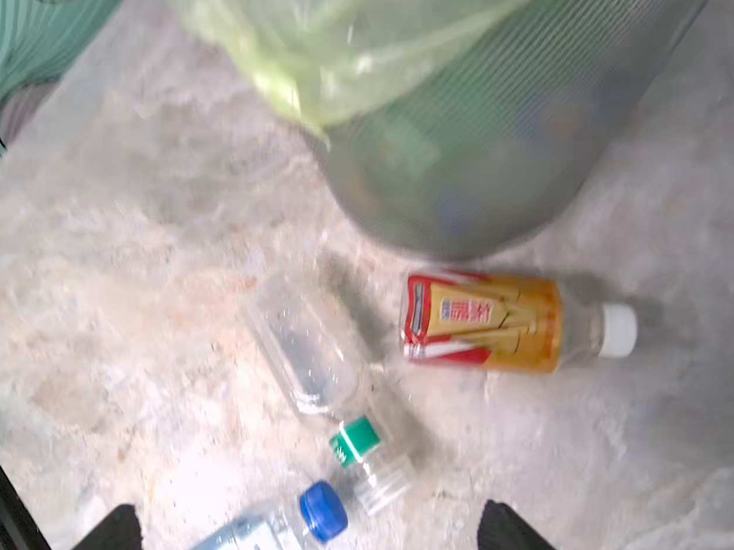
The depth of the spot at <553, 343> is 10 inches.
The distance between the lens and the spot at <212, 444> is 12 inches.
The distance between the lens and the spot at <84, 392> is 13 inches.
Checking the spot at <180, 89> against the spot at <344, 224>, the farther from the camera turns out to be the spot at <180, 89>.
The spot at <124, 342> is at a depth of 14 inches.
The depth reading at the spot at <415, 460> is 11 inches.
